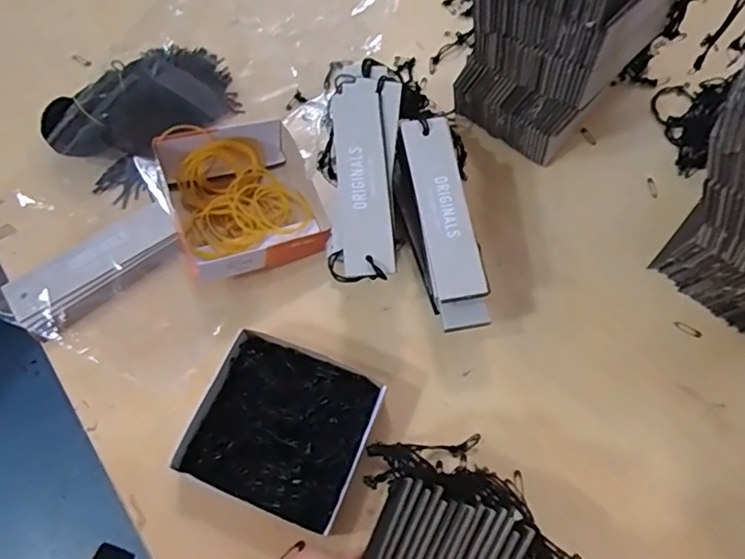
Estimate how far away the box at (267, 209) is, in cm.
41.2
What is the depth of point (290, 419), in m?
0.34
